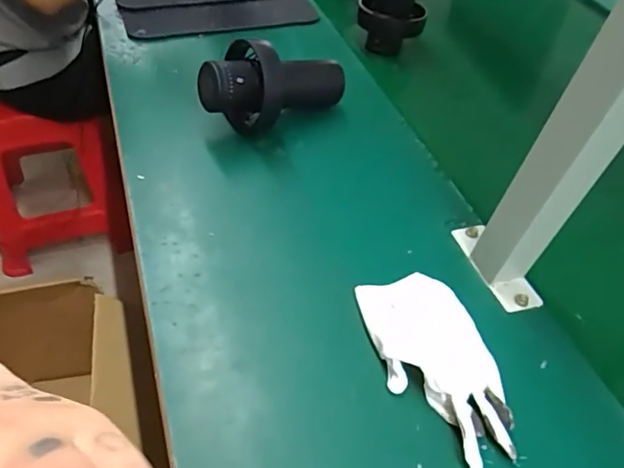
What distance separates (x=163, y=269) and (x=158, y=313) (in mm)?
48

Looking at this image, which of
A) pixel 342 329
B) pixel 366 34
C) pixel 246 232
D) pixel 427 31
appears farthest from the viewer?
pixel 427 31

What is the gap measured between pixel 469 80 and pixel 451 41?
100 mm

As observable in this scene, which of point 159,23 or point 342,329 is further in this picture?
point 159,23

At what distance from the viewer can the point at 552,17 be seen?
3.534 feet

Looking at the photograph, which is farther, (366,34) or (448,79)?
(448,79)

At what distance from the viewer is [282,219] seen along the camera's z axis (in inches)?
20.66

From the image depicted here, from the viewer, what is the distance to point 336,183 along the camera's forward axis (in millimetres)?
562

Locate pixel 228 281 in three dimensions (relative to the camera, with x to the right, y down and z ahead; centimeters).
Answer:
(-7.6, 4.3, 45.8)

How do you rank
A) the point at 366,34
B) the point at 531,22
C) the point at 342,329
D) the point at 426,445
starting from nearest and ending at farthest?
the point at 426,445 < the point at 342,329 < the point at 366,34 < the point at 531,22

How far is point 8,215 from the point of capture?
1169mm

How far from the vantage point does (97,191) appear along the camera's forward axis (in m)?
1.18

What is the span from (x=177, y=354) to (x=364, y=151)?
327 millimetres

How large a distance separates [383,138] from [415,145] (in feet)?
0.13

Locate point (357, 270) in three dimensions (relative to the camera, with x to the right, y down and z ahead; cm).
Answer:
(4.1, 3.4, 47.7)

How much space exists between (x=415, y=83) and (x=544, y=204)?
0.91 meters

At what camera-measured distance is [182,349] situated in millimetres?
407

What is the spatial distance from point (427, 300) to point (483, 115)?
898 mm

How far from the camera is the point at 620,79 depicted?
331 mm

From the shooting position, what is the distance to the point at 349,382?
40.8 centimetres

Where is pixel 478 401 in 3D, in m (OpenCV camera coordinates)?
(0.125, 0.126, 0.398)

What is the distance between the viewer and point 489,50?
1.16m

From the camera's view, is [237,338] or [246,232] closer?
[237,338]
